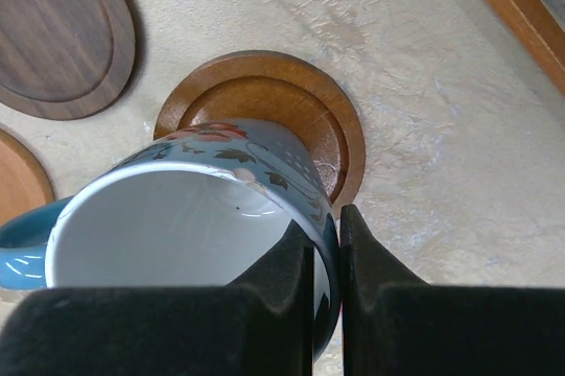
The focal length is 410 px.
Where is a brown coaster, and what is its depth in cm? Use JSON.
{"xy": [277, 88], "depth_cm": 19.8}
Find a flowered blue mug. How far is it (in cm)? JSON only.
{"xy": [191, 209], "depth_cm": 16.8}
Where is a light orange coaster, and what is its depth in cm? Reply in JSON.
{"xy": [19, 182], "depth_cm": 21.9}
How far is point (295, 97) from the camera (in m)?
0.200
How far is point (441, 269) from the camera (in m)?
0.265
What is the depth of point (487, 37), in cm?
20.0
